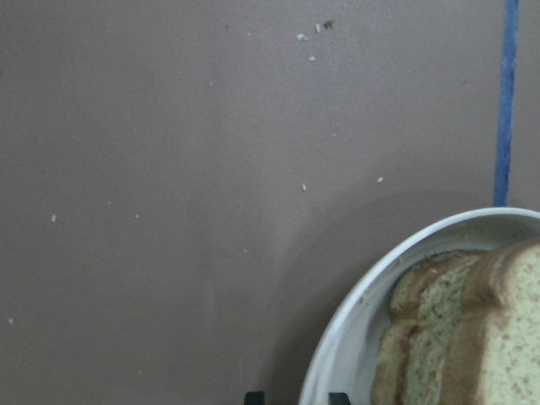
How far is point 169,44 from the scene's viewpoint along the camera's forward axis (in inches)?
6.52

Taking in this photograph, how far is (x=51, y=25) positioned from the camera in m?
0.15

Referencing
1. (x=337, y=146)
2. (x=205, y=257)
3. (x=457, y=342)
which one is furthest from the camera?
(x=337, y=146)

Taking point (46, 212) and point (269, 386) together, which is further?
point (269, 386)

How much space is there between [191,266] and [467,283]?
0.11m

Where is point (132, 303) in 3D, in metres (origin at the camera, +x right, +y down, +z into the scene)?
(-0.055, 0.039, 0.156)

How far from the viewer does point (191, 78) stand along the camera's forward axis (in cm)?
16.8

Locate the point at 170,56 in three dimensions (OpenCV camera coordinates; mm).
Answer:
(-42, -62, 166)

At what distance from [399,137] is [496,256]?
7.5cm

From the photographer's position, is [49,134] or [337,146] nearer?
[49,134]

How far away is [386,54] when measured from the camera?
0.644 ft

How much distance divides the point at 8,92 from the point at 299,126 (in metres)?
0.12

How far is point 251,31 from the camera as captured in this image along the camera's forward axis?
17.6 centimetres

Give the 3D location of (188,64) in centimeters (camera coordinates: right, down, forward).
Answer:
(-3.5, -6.0, 16.8)

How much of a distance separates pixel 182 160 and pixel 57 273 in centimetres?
6.5

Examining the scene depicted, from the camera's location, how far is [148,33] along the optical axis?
0.537ft

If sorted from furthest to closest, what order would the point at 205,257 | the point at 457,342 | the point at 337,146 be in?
the point at 337,146
the point at 205,257
the point at 457,342

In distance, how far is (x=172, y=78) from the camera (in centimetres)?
16.5

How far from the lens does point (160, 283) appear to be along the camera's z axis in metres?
0.16

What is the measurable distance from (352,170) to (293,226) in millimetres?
40

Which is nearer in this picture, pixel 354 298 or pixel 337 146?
pixel 354 298

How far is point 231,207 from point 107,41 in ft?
0.28

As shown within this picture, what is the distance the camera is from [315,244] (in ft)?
0.59
